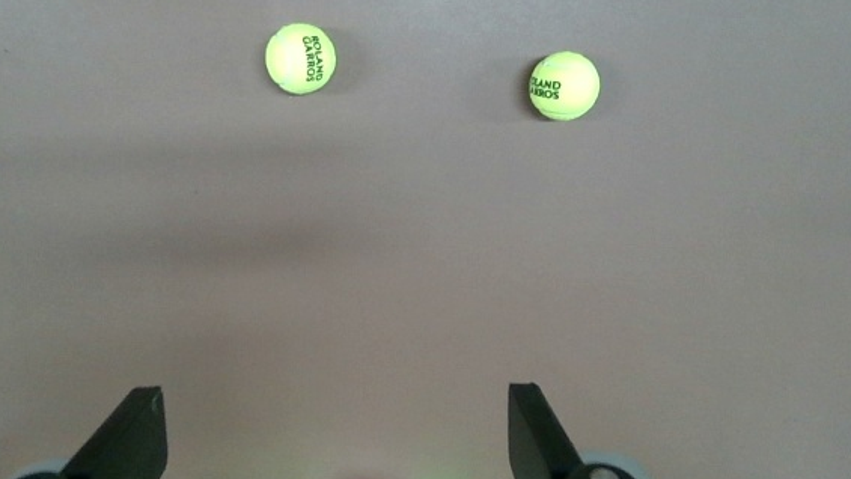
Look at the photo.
true width of the yellow-green tennis ball at column 300, row 53 = 7 centimeters
